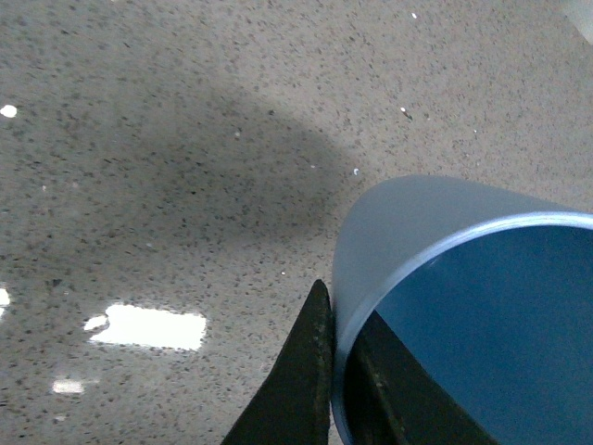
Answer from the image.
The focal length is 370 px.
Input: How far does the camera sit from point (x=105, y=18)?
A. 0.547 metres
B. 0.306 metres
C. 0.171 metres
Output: C. 0.171 metres
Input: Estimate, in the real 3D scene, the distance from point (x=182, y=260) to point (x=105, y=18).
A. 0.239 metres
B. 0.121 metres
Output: B. 0.121 metres
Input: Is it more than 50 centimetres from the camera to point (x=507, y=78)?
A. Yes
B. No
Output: B. No
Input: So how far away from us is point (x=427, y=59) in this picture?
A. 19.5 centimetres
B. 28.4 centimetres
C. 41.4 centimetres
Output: B. 28.4 centimetres
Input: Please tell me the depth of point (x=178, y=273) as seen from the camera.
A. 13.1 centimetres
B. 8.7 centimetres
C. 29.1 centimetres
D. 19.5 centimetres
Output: D. 19.5 centimetres
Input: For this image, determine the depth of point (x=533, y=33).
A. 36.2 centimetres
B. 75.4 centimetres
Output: A. 36.2 centimetres
